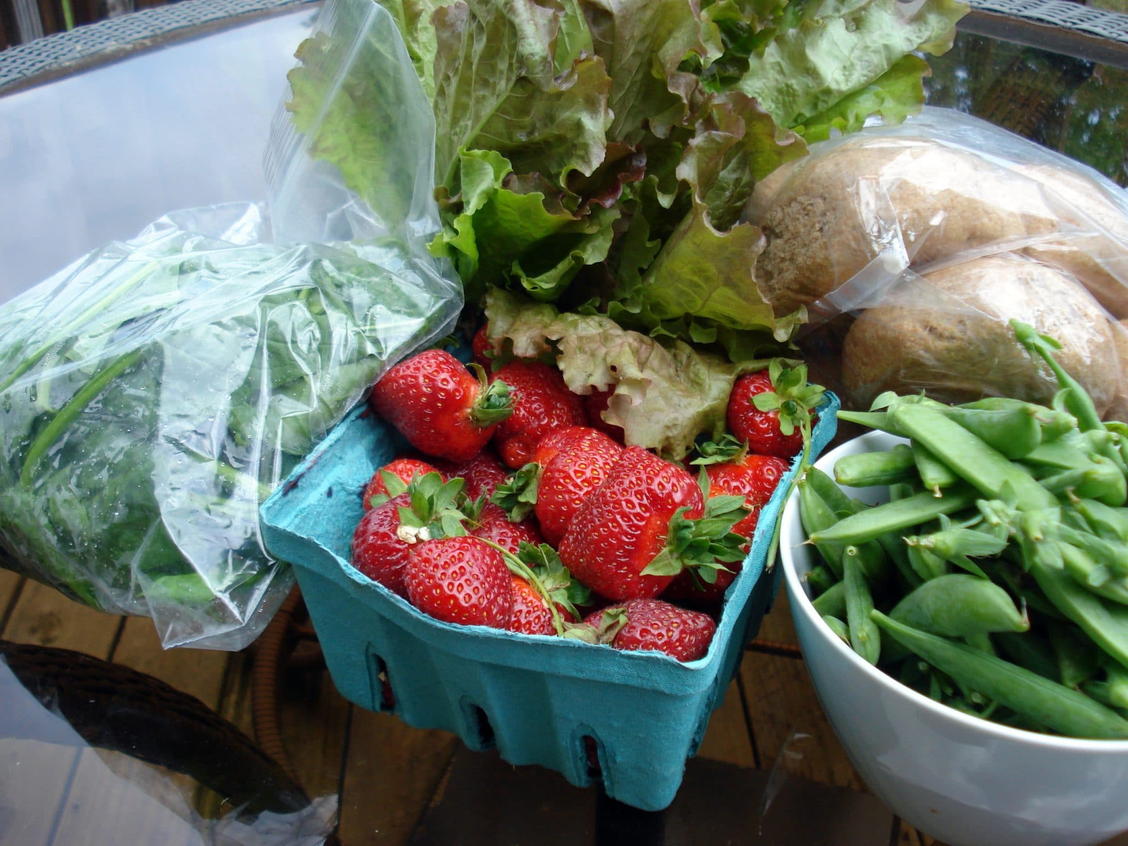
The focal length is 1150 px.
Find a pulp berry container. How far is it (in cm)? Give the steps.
Pixel: (505, 665)
Endpoints: (266, 543), (704, 719)
Apparent size = √((704 − 266)² + (719 − 543)²) = 472 px
Physical size ≈ 14.5 cm
Distance = focal length × physical size ÷ apparent size = 1150 × 14.5 ÷ 472 = 35.3 cm
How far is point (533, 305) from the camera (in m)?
0.428
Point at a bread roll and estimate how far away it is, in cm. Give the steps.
Pixel: (887, 213)
Endpoints: (767, 238), (1036, 182)
Apparent size = √((1036 − 767)² + (238 − 182)²) = 275 px
Physical size ≈ 9.7 cm
Distance = focal length × physical size ÷ apparent size = 1150 × 9.7 ÷ 275 = 40.6 cm
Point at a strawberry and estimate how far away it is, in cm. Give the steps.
Pixel: (647, 528)
Endpoints: (559, 548), (742, 508)
Apparent size = √((742 − 559)² + (548 − 508)²) = 187 px
Physical size ≈ 5.6 cm
Distance = focal length × physical size ÷ apparent size = 1150 × 5.6 ÷ 187 = 34.4 cm
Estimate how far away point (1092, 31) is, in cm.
54.1
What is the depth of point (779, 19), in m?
0.469
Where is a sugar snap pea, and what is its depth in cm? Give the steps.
Pixel: (895, 515)
Endpoints: (813, 541), (974, 493)
Apparent size = √((974 − 813)² + (541 − 493)²) = 168 px
Physical size ≈ 4.8 cm
Distance = focal length × physical size ÷ apparent size = 1150 × 4.8 ÷ 168 = 32.9 cm
